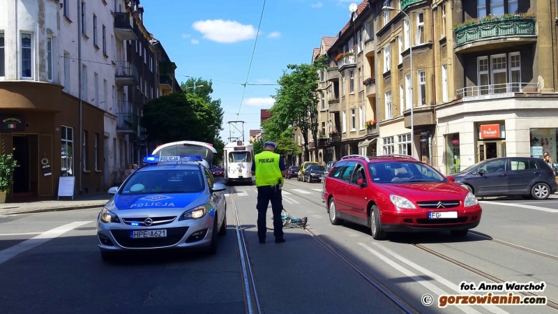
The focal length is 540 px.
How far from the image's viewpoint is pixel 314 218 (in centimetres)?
1427

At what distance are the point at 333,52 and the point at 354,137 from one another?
42.1 ft

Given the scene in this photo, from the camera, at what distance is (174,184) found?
9.44m

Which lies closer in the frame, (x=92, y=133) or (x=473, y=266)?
(x=473, y=266)

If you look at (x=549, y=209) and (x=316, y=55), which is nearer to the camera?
(x=549, y=209)

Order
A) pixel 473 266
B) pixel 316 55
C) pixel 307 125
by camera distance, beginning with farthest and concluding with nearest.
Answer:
1. pixel 316 55
2. pixel 307 125
3. pixel 473 266

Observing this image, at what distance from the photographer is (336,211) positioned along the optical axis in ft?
40.4

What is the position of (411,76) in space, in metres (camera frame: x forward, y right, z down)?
(30.73, 7.49, -4.56)

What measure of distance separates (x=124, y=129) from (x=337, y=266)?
32.3 metres

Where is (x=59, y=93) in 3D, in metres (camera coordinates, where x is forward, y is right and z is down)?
(22.33, -9.03, -2.63)

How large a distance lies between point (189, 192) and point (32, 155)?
16.5 meters

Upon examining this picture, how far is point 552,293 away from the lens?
6027 millimetres

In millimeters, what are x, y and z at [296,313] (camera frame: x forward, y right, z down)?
(5480, 180, 1581)

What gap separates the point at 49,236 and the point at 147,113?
35727 mm

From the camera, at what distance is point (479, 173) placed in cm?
1909

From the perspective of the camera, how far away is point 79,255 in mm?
9188

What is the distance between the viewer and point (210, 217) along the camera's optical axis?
848 cm

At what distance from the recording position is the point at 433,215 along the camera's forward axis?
9195mm

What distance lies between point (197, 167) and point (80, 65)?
19.1 metres

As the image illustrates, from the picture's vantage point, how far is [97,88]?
3152 centimetres

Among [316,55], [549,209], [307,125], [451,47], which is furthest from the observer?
[316,55]

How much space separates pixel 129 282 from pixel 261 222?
133 inches

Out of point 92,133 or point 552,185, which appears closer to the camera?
point 552,185
